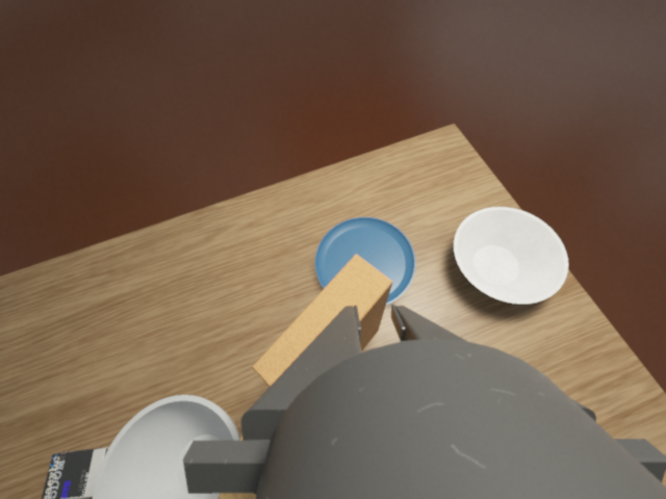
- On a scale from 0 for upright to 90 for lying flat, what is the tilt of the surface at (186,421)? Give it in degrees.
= 34
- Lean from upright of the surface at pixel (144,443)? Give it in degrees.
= 28
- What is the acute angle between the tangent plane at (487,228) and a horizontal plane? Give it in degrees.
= 51
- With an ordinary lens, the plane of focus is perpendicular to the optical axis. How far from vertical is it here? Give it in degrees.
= 64
